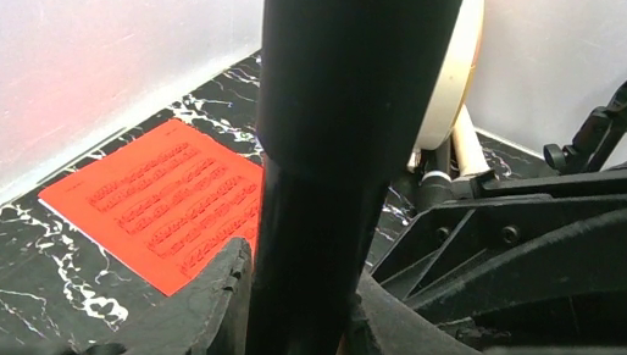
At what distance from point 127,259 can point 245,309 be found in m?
0.449

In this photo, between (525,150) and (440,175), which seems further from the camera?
(525,150)

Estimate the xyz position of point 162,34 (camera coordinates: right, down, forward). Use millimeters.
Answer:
(-200, -189, 698)

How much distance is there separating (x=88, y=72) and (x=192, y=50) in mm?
186

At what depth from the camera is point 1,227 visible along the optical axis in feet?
1.738

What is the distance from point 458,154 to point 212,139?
321mm

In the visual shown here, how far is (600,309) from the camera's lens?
15.9 centimetres

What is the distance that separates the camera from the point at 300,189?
86 mm

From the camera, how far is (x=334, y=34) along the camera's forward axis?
2.78 inches

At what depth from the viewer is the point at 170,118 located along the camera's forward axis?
0.711m

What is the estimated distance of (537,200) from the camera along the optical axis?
0.172 meters

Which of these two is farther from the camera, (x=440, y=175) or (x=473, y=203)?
(x=440, y=175)

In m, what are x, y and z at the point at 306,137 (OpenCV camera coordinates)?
(-0.001, -0.006, 0.079)

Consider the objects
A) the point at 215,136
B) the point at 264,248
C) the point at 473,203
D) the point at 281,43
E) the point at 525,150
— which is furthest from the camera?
the point at 525,150

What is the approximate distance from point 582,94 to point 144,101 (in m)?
0.602

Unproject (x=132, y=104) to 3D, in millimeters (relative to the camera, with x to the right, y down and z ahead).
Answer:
(-241, -97, 695)

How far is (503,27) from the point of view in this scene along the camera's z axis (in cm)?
74.3

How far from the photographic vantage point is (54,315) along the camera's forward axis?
46.5 cm

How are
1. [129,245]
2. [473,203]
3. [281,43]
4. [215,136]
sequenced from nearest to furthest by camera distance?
[281,43] → [473,203] → [129,245] → [215,136]

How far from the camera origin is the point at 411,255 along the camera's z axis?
0.199 metres

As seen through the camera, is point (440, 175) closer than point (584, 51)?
Yes

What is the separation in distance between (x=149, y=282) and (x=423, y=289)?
394 millimetres

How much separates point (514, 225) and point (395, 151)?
11.1cm
